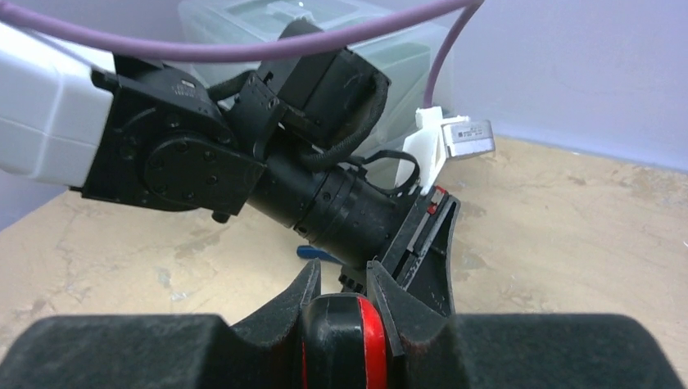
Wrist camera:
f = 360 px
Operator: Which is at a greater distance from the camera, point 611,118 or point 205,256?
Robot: Point 611,118, I'd say.
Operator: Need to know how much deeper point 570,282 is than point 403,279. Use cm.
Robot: Estimated 13.3 cm.
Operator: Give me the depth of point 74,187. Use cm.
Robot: Around 16.0 cm.
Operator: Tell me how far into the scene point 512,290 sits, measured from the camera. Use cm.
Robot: That's 36.9 cm.
